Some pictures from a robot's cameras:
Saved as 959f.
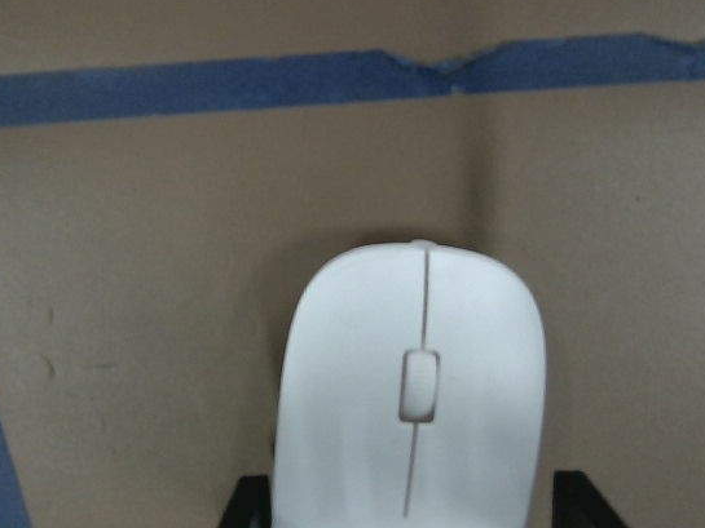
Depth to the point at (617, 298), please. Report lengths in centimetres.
The distance between the lens and the point at (617, 298) is 14.5 cm.

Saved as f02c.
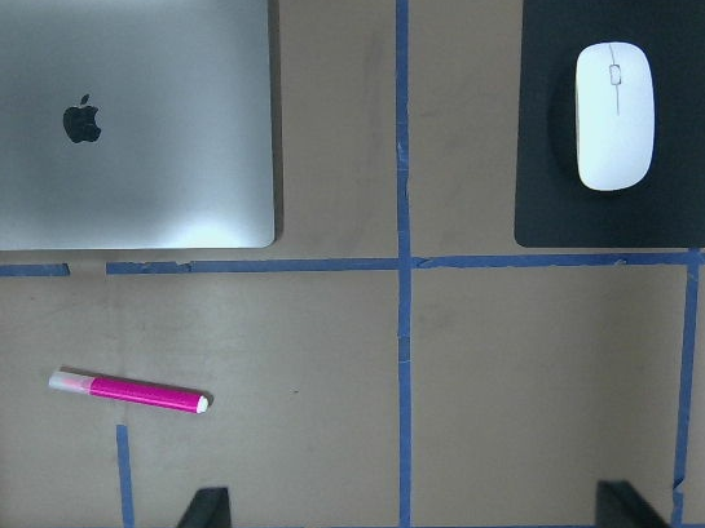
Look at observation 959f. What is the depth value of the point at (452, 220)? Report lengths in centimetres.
The point at (452, 220) has a depth from the camera of 13.7 cm.

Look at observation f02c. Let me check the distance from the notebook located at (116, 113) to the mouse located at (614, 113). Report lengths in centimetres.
Measured point to point, the notebook located at (116, 113) and the mouse located at (614, 113) are 38.0 cm apart.

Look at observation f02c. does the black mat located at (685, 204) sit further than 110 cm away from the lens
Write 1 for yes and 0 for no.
0

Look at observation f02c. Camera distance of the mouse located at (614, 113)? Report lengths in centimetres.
From the lens, the mouse located at (614, 113) is about 44.6 cm away.

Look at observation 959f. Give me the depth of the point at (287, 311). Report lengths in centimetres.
From the lens, the point at (287, 311) is about 14.3 cm away.

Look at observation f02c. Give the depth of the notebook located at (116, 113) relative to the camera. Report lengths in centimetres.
The notebook located at (116, 113) lies at roughly 47.7 cm from the camera.

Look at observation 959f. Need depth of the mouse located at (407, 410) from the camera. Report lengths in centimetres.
The depth of the mouse located at (407, 410) is 12.7 cm.

